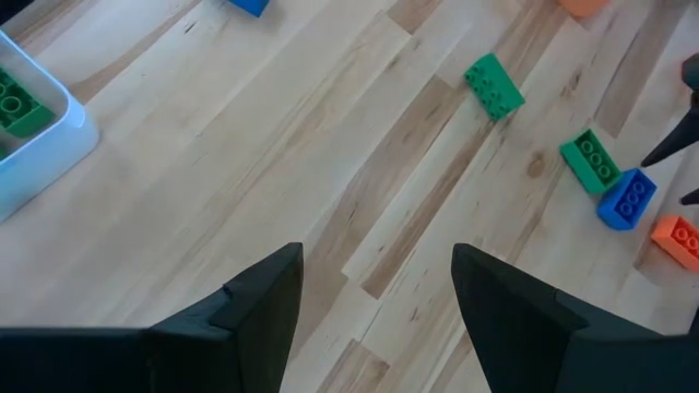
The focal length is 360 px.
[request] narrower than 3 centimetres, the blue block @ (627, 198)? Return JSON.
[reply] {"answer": false}
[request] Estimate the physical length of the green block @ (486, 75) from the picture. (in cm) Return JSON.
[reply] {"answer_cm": 6.1}
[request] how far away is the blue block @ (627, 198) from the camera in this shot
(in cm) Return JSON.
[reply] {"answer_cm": 37.7}
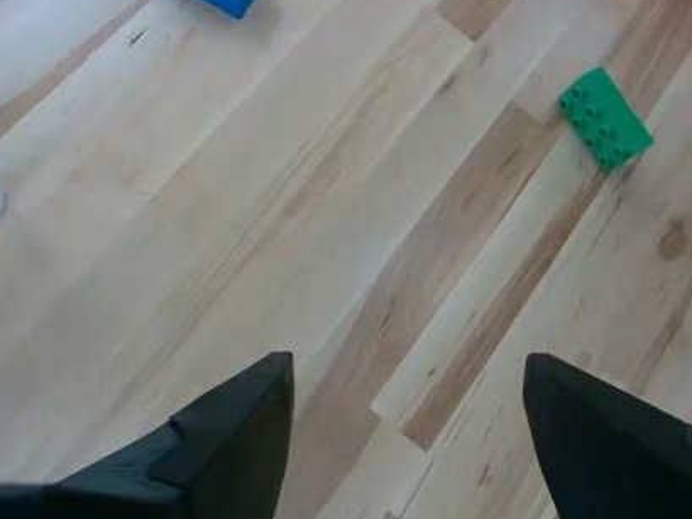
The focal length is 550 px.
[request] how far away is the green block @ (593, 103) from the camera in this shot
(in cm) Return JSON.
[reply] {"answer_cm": 36.3}
